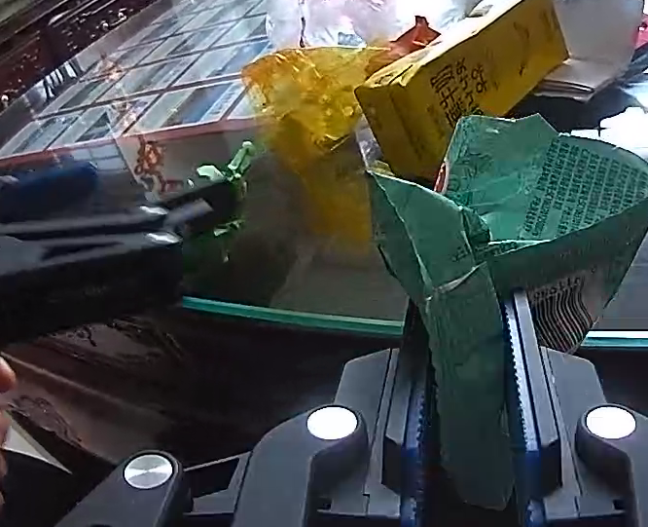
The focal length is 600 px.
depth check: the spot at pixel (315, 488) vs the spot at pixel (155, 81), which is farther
The spot at pixel (155, 81) sits farther back.
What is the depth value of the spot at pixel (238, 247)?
Close to 28.7 cm.
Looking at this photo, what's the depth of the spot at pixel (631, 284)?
18.8 cm, roughly.
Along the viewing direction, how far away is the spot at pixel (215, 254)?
28.0 cm from the camera.
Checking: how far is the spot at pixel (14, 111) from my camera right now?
I'd say 65.6 cm.
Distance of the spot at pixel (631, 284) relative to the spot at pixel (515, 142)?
Roughly 8.9 cm in a straight line.
